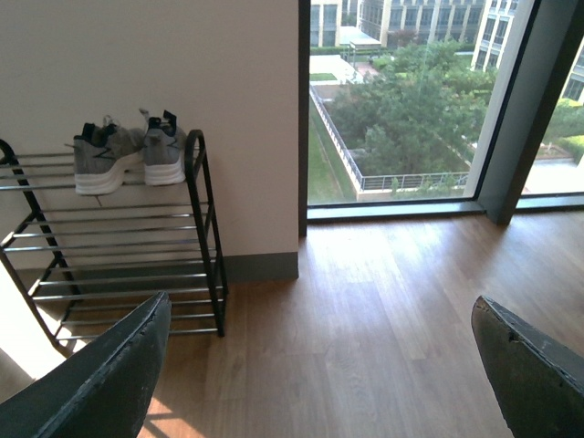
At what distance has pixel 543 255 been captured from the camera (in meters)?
1.370

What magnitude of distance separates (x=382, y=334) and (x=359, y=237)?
460mm

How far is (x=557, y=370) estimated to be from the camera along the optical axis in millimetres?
72

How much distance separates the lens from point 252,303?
3.667 ft

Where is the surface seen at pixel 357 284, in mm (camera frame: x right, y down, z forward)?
(216, 203, 1212)

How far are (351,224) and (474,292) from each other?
519mm

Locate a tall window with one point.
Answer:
[401,101]

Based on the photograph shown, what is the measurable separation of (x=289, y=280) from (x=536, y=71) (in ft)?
3.417

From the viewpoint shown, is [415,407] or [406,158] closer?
[415,407]

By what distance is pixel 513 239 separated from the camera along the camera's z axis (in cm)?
144.3

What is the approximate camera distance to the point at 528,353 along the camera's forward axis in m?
0.078

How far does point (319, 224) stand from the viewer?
1.491 metres

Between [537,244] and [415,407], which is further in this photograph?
[537,244]

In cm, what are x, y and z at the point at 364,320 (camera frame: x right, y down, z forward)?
(21.6, 29.2, 108.6)

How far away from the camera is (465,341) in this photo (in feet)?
3.425

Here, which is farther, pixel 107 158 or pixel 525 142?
pixel 525 142

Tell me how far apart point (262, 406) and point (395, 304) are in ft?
1.701

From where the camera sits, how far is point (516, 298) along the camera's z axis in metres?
1.193
